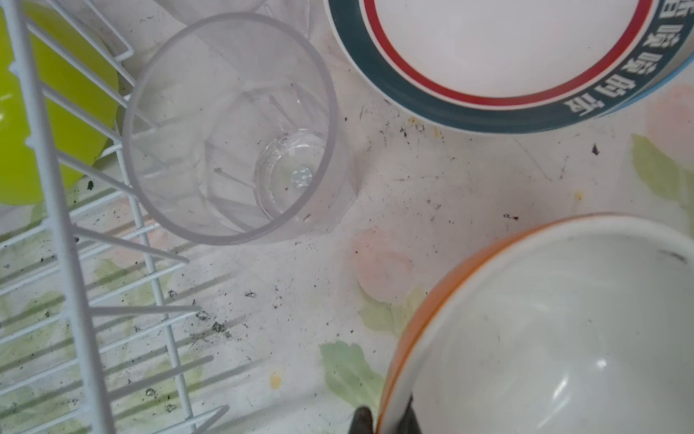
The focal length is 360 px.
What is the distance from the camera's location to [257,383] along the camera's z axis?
214 millimetres

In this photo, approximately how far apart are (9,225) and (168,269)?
122mm

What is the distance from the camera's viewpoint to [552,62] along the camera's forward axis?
16.2cm

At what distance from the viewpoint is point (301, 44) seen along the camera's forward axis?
13.7 centimetres

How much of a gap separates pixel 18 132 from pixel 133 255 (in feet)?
0.27

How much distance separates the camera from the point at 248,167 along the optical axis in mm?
221

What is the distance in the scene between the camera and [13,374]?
0.25 metres

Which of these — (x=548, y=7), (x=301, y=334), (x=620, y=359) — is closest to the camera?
(x=620, y=359)

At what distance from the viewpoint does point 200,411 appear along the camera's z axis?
0.721ft

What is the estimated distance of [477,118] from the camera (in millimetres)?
155

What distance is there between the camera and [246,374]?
216 mm

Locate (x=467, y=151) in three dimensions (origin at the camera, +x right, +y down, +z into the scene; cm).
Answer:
(7.2, -3.6, 20.5)

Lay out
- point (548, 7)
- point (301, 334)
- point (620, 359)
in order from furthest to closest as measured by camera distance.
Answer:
point (301, 334) > point (548, 7) > point (620, 359)

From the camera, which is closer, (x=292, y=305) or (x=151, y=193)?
(x=151, y=193)

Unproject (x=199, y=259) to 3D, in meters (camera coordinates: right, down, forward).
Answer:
(-0.090, 0.025, 0.233)

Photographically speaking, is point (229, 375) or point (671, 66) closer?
point (671, 66)

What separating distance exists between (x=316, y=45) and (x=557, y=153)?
16.2cm

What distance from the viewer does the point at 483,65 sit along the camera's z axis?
172 mm

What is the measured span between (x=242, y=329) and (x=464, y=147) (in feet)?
0.55

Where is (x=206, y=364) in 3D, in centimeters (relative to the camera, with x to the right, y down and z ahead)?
(-8.2, 8.3, 22.3)

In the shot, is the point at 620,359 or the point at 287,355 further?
the point at 287,355

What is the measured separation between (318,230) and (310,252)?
0.01 m

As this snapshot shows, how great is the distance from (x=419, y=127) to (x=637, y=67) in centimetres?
10.8
